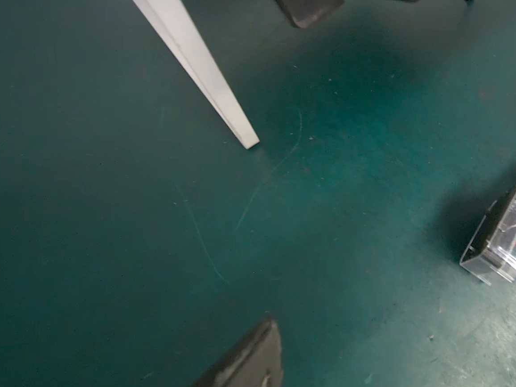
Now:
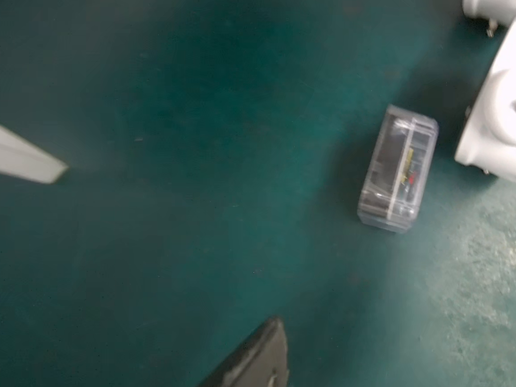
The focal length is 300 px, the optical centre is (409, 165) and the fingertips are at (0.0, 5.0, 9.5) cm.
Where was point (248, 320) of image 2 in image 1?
[350, 308]
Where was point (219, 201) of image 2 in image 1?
[353, 204]
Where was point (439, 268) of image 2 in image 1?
[509, 327]
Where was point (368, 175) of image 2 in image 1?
[493, 230]
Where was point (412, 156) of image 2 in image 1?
out of view
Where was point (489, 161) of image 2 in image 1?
out of view
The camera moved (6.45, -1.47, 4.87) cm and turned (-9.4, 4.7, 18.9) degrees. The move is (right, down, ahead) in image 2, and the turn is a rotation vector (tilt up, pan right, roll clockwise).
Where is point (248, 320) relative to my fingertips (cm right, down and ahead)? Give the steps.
Same point in image 1: (350, 308)
Lens distortion: small
With the camera's turn undone = (350, 308) rotated by (9.4, -4.7, -18.9) degrees = (369, 268)
Parallax in x = 369 - 248 = 121 px
Pixels from centre = 369 - 409 = -40 px
Depth = (focal length * move right - pixels from centre * move ahead) / parallax = (300 * 6.45 - (-40) * 4.87) / 121 = (1935 - (-194.8)) / 121 = 2129.8 / 121 = 17.6 cm
Right of the camera: about -9.4 cm
Down from the camera: about 8.6 cm
From the fingertips = (right, down, depth) - fingertips = (-9.4, 8.6, 17.6) - (0.0, 5.0, 9.5) = (-9.4, 3.6, 8.1) cm
Would closing now pinch that exact spot? no
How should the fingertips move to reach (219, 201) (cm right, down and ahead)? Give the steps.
Same point in image 1: (353, 204)
Lens distortion: small
With the camera's turn undone = (353, 204) rotated by (9.4, -4.7, -18.9) degrees = (336, 176)
Parallax in x = 336 - 219 = 117 px
Pixels from centre = 336 - 409 = -73 px
Depth = (focal length * move right - pixels from centre * move ahead) / parallax = (300 * 6.45 - (-73) * 4.87) / 117 = (1935 - (-355.51)) / 117 = 2290.51 / 117 = 19.6 cm
Right of the camera: about -12.4 cm
Down from the camera: about 2.2 cm
From the fingertips = (right, down, depth) - fingertips = (-12.4, 2.2, 19.6) - (0.0, 5.0, 9.5) = (-12.4, -2.8, 10.1) cm
Would closing now pinch that exact spot? no
